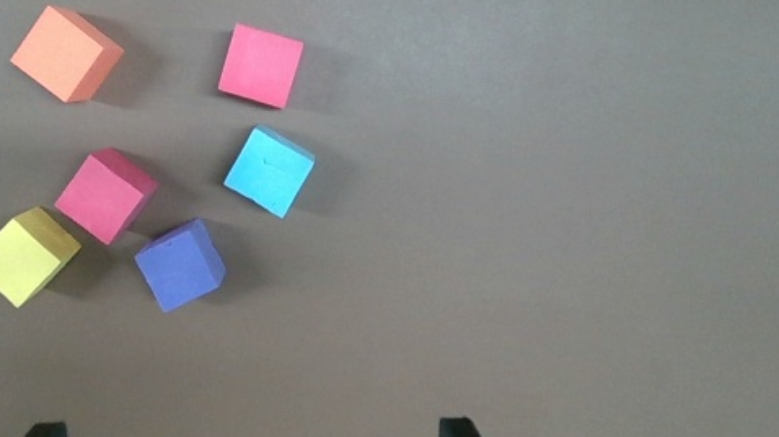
Q1. If the pink block @ <106, 194> and the light blue block @ <269, 172> traded places in a tray, with the light blue block @ <269, 172> moving to where the pink block @ <106, 194> is, which way in the image would the light blue block @ <269, 172> move, left or right?
A1. left

Q2. To push the pink block @ <106, 194> off the nearer of the photo's left and right edges, which side of it do I poke, right or left?
A2. right

Q3. Would turning the camera right reduce the error in centring the light blue block @ <269, 172>?
A3. no

